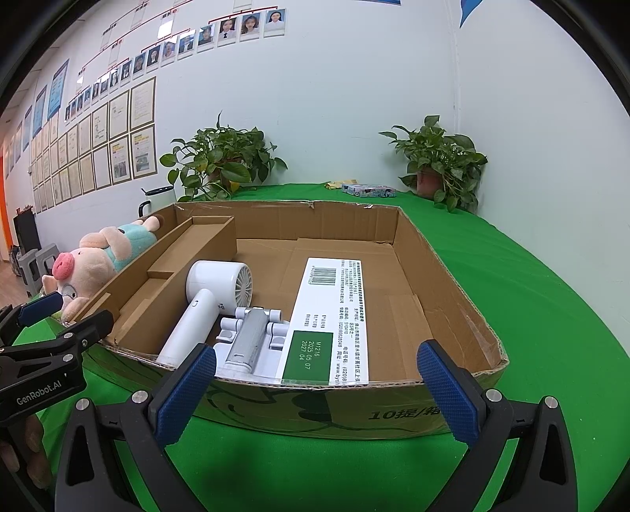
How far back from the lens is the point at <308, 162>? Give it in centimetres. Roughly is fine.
105 centimetres

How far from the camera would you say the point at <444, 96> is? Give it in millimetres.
795 millimetres

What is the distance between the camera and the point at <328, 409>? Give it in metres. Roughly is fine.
0.11 metres

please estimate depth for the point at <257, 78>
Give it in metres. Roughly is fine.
0.86 metres

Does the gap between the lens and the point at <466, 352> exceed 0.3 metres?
no

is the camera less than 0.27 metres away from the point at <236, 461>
yes

